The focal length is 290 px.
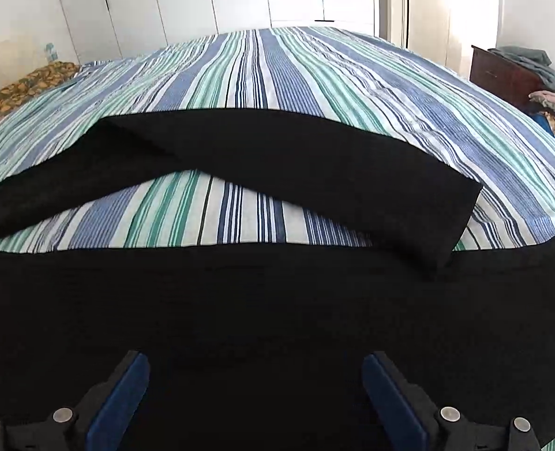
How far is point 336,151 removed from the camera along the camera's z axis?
26.2 cm

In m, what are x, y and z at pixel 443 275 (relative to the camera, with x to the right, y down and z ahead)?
(0.102, 0.026, 0.155)

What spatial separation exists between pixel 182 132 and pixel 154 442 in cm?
30.3

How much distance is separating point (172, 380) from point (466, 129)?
41.7 centimetres

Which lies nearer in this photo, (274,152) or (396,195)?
(396,195)

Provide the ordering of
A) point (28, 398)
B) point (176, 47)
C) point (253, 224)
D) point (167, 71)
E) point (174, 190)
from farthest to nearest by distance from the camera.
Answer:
point (176, 47) → point (167, 71) → point (174, 190) → point (253, 224) → point (28, 398)

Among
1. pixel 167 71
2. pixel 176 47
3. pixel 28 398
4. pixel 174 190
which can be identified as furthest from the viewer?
pixel 176 47

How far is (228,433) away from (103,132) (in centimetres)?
37.6

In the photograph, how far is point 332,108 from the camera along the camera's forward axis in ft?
1.150

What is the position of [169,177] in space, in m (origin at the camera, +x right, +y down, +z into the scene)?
(-0.104, -0.050, 0.270)

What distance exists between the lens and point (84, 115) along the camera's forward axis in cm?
54.0

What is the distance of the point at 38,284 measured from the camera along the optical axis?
170 mm

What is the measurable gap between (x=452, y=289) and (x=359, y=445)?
10.4cm

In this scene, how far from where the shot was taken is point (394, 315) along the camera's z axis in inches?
5.44

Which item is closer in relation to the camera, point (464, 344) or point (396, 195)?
point (464, 344)

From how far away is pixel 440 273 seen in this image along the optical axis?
0.156 m

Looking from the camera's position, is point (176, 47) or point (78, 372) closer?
point (78, 372)

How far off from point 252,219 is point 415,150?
6.97 inches

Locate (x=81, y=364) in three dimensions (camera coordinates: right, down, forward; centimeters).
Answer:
(-11.2, 7.5, 12.3)

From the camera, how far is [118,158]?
31.2cm

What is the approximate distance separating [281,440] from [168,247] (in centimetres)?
14.4

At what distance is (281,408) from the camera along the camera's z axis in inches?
4.23

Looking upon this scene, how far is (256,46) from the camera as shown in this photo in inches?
32.38
